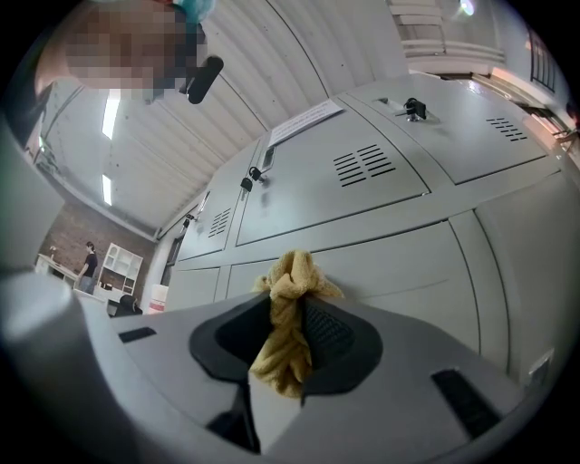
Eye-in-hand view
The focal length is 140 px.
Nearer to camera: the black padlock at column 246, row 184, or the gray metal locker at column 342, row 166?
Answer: The gray metal locker
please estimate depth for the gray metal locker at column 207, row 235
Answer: 29.9 centimetres
